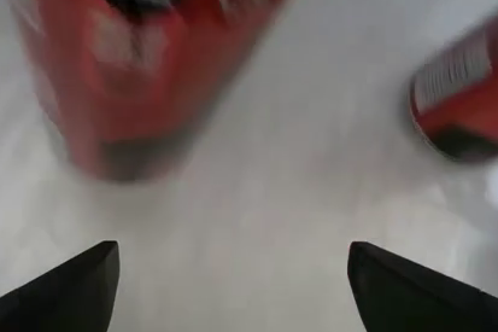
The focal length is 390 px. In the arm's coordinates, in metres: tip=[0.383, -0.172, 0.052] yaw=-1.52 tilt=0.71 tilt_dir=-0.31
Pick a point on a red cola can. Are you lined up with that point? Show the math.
Red cola can: pixel (494, 92)
Where the gripper would land if it went straight down: (182, 274)
Error right in the picture: about 0.122 m
Error up in the picture: about 0.074 m
Picture right, in the arm's axes = (cos(yaw), sin(yaw)) = (cos(-1.52), sin(-1.52)) = (0.051, -0.999)
Picture up, in the arm's axes = (-sin(yaw), cos(yaw)) = (0.999, 0.051)
Move = error right * picture right + error up * picture up = 0.122 * (0.051, -0.999) + 0.074 * (0.999, 0.051) = (0.080, -0.118) m
Target = tip + move = (0.383, -0.172) + (0.080, -0.118) = (0.463, -0.290) m
Length of the move = sqrt(0.080^2 + (-0.118)^2) = 0.143 m
Lined up (within 0.02 m)? 0.143 >= 0.02, so no
